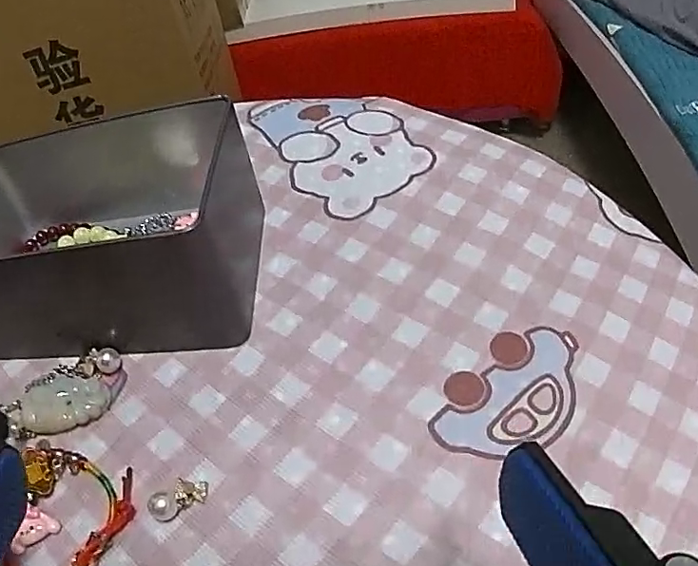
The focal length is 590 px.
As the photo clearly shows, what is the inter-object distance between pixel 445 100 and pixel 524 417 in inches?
49.88

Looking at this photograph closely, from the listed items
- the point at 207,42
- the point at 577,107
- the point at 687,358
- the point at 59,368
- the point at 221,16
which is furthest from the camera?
the point at 577,107

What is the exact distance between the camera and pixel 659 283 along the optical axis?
0.793 feet

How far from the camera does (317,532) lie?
190mm

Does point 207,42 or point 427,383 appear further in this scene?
point 207,42

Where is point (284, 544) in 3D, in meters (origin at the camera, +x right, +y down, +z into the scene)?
(-0.020, 0.090, 0.188)

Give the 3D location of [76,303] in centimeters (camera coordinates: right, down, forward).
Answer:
(-11.2, 0.9, 22.5)

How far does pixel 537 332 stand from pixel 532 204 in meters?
0.08

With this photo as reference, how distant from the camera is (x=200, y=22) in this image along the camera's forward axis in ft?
3.26

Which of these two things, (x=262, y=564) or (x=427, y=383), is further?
(x=427, y=383)

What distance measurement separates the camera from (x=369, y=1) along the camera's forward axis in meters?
1.25

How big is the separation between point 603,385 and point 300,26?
1237 mm

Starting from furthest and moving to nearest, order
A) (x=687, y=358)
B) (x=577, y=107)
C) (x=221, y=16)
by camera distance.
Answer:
(x=577, y=107), (x=221, y=16), (x=687, y=358)

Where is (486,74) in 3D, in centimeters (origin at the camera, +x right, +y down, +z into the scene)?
(33.6, -48.8, 131.0)

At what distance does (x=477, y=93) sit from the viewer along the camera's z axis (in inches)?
53.30

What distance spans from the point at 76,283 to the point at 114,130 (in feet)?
0.30

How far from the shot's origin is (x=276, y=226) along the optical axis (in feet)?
0.96

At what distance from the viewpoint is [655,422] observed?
0.20 metres

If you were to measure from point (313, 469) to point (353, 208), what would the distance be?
137 millimetres

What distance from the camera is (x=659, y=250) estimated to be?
254 mm

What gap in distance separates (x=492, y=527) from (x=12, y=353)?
23.0 centimetres

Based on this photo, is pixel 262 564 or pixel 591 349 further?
pixel 591 349

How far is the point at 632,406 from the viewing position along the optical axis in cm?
20.6
